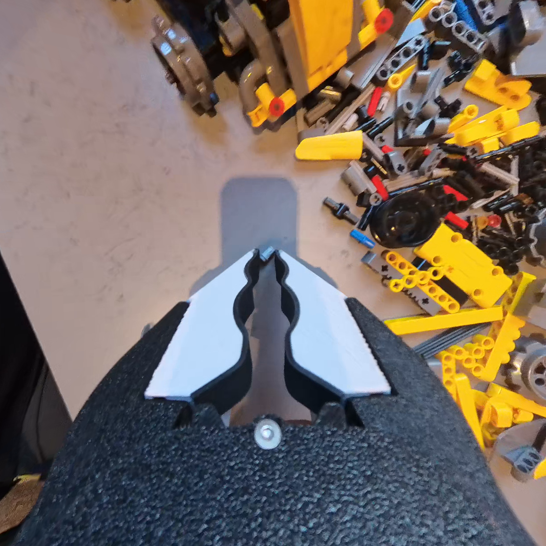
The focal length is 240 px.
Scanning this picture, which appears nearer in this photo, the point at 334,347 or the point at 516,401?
the point at 334,347

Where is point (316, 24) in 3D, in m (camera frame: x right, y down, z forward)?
(0.018, -0.103, 0.104)

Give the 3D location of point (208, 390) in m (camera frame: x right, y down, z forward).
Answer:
(-0.017, 0.031, 0.063)

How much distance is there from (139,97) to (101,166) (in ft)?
0.157

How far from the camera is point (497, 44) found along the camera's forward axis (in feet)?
0.463

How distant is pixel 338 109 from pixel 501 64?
95 mm

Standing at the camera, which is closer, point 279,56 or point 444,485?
point 444,485

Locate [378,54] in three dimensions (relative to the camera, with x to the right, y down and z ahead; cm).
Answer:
(5.8, -12.0, 13.9)

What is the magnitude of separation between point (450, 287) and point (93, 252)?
22.5 centimetres

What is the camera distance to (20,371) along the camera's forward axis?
0.236 m

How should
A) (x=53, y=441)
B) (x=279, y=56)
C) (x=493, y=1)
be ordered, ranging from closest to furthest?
(x=279, y=56) < (x=493, y=1) < (x=53, y=441)

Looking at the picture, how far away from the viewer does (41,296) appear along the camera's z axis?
0.514 ft

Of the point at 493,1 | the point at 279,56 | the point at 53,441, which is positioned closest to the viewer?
the point at 279,56

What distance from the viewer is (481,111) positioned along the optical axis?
0.151 meters

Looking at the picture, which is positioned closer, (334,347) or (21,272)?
(334,347)

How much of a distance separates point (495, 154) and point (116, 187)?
0.225 meters

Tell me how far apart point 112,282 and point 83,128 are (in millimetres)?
96

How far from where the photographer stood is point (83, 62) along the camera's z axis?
0.487 feet

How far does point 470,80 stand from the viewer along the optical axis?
0.481 feet

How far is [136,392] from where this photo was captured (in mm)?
62

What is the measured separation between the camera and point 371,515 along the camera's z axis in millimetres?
40

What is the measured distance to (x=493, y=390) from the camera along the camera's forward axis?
0.154 meters

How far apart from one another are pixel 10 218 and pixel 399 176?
243 millimetres
